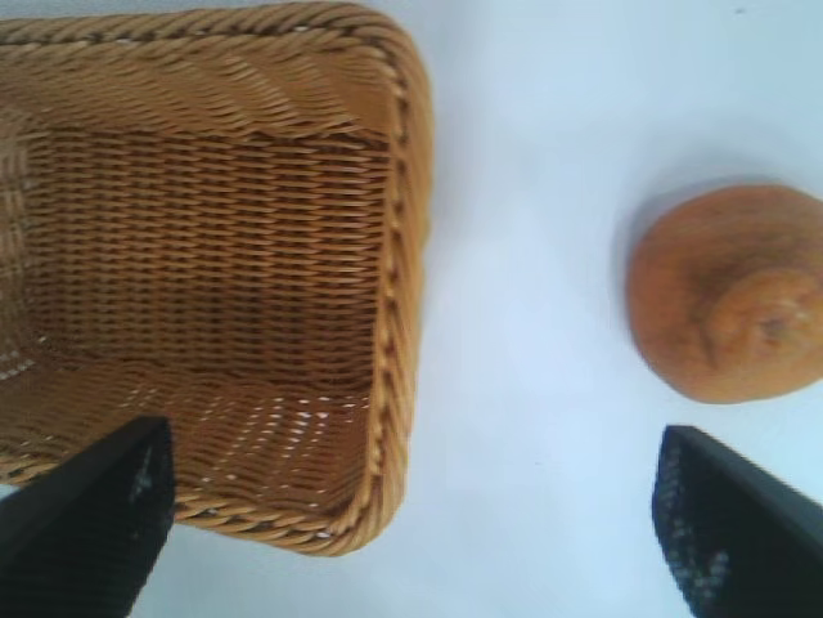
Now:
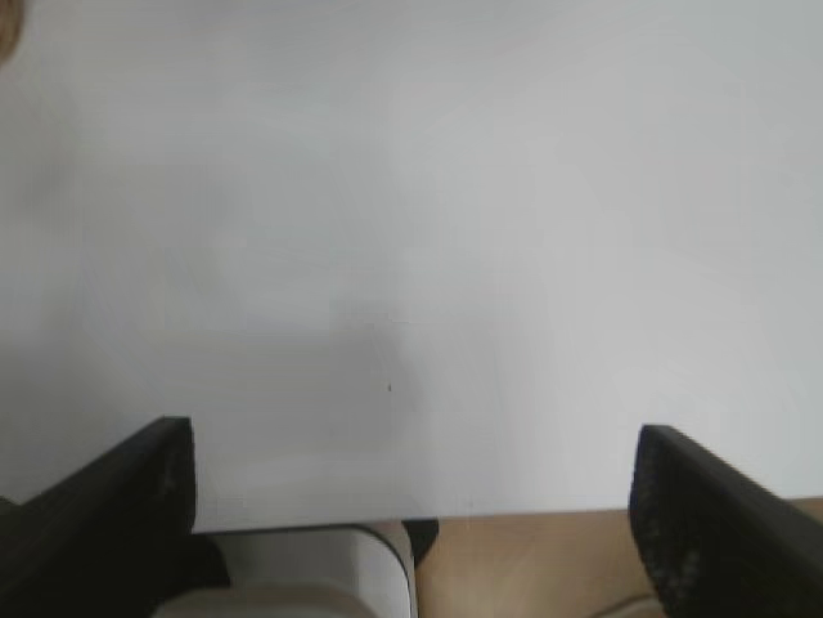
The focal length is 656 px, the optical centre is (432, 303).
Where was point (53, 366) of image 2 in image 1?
out of view
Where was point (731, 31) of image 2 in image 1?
out of view
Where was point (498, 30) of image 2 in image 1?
out of view
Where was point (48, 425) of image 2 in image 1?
out of view
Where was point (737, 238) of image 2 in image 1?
out of view
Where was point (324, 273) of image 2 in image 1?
out of view
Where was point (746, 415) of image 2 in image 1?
out of view
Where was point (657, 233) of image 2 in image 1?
out of view
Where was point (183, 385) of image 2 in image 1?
out of view
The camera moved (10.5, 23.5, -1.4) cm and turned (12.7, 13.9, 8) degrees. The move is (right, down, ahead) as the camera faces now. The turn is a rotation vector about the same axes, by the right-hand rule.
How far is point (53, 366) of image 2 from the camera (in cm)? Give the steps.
Same point in image 1: out of view, so can't triangulate
Depth ≈ 28.1 cm
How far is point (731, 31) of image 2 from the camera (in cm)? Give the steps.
Same point in image 1: out of view, so can't triangulate
Depth ≈ 29.9 cm
